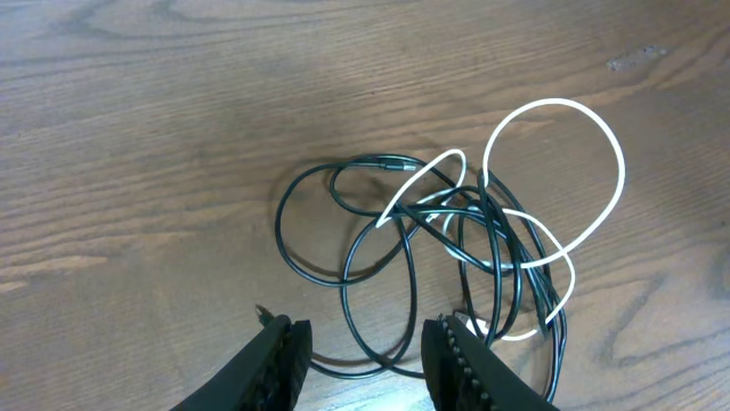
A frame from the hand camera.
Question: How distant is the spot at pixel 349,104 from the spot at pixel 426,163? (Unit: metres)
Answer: 0.099 metres

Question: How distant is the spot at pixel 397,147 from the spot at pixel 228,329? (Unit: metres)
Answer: 0.224 metres

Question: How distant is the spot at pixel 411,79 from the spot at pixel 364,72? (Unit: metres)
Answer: 0.050 metres

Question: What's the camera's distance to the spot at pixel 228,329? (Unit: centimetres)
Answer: 30.5 centimetres

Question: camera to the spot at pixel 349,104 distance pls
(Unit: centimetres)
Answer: 37.7 centimetres

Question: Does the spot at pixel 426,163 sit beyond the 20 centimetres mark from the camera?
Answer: yep

